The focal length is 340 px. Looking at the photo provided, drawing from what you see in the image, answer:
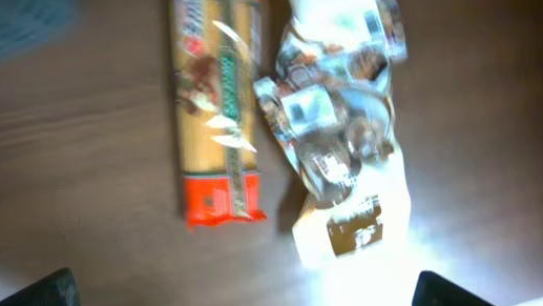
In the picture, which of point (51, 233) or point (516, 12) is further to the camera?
point (516, 12)

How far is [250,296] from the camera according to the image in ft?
1.364

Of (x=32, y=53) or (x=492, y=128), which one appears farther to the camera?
(x=492, y=128)

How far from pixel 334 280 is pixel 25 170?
38.5 cm

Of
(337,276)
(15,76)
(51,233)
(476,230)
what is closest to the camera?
(15,76)

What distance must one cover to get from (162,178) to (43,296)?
314 mm

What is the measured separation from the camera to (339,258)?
433mm

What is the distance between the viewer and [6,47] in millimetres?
302

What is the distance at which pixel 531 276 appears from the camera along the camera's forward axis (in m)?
0.490

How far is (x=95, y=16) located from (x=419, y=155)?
40.8 centimetres

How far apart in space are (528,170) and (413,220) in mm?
170

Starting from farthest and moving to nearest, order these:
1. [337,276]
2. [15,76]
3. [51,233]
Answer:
[337,276] → [51,233] → [15,76]

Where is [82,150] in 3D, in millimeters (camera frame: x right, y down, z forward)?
(-208, -2, 361)

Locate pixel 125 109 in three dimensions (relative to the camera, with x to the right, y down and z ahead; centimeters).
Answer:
(-16.1, -4.7, 36.5)

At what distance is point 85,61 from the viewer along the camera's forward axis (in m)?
0.352

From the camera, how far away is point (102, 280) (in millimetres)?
379

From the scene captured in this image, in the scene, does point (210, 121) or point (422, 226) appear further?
point (422, 226)

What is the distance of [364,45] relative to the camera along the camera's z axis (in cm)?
38.9

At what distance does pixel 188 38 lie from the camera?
33.5 cm

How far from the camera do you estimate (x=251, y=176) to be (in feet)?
1.213

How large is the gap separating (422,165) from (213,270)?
0.290 metres

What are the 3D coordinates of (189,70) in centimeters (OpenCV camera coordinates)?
(-8.3, -8.2, 34.0)

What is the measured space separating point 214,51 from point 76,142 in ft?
0.597
